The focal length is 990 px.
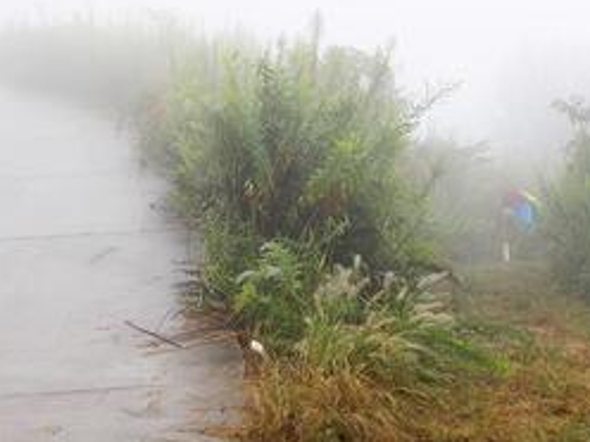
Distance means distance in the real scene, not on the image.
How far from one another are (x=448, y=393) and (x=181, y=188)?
3.53m

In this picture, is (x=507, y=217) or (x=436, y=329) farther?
(x=507, y=217)

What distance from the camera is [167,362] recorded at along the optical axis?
4.17 metres

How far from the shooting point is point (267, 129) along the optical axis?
17.7 feet

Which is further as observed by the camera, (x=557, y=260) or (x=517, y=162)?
(x=517, y=162)

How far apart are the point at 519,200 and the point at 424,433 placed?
750 cm

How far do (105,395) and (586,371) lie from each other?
194 cm

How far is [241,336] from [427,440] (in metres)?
1.40

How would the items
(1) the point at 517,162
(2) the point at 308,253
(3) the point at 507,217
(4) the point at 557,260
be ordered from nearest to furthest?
(2) the point at 308,253
(4) the point at 557,260
(3) the point at 507,217
(1) the point at 517,162

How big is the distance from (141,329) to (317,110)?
157 centimetres

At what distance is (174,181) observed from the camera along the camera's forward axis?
7445 millimetres

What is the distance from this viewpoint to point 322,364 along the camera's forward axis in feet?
11.5

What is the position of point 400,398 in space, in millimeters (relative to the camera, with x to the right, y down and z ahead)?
(375, 633, 3511)

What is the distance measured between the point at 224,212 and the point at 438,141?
25.1ft

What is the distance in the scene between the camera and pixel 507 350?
4318mm

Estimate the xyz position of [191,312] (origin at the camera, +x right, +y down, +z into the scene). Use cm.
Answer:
(-48, 44, 485)

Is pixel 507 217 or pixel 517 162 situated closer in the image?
pixel 507 217

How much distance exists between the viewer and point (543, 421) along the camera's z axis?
3.34m

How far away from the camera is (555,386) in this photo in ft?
12.2

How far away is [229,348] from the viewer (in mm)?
4339

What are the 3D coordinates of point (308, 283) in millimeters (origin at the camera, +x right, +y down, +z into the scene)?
(64, 291, 4619)

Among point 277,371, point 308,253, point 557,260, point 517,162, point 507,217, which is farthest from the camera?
point 517,162

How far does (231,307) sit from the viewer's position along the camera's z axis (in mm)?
4691
